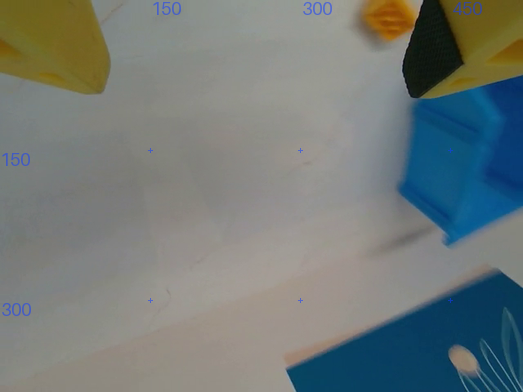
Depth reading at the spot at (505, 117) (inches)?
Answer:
17.4in
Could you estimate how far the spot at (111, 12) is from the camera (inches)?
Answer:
9.4in
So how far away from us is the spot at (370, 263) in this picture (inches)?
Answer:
22.8in
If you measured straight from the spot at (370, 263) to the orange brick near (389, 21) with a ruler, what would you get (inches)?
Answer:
15.9in
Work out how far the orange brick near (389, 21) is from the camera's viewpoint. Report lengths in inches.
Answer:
12.2in
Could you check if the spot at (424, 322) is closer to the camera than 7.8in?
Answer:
no
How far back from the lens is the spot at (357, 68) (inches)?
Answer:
13.9in
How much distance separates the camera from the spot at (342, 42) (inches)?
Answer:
12.9in
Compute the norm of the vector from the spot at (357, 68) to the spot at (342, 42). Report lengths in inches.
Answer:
1.5in
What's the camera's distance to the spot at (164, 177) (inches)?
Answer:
13.1in
